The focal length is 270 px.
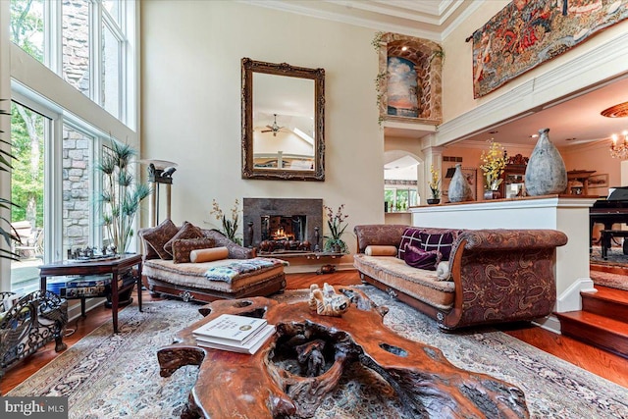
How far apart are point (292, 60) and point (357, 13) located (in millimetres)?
1547

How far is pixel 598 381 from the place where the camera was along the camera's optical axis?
62.7 inches

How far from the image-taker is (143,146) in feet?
14.5

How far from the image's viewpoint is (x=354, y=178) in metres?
5.19

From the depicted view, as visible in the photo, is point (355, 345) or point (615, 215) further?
point (615, 215)

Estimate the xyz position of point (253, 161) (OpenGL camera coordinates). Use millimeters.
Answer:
(-1061, 845, -4723)

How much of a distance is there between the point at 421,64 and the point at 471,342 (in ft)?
19.4

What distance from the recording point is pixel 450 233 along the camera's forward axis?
116 inches

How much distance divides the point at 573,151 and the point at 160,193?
10160mm

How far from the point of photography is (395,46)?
5.59m

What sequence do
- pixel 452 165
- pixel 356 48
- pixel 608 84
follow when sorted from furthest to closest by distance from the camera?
pixel 452 165 > pixel 356 48 > pixel 608 84

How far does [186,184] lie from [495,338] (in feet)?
14.8

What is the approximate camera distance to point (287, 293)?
345 centimetres

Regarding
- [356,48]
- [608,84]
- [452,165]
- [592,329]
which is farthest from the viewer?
[452,165]

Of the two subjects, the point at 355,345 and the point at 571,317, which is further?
the point at 571,317

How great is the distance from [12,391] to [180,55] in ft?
15.5

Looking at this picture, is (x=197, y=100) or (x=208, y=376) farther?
(x=197, y=100)

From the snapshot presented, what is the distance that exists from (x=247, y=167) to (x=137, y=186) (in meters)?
1.66

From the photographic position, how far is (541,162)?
2.41 meters

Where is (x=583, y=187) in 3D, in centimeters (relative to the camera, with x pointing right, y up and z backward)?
(716, 57, -714)

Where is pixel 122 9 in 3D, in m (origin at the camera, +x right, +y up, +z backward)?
(-2.95, 3.08, -4.13)

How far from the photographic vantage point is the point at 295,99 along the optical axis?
491cm

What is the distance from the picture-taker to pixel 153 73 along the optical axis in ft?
14.5
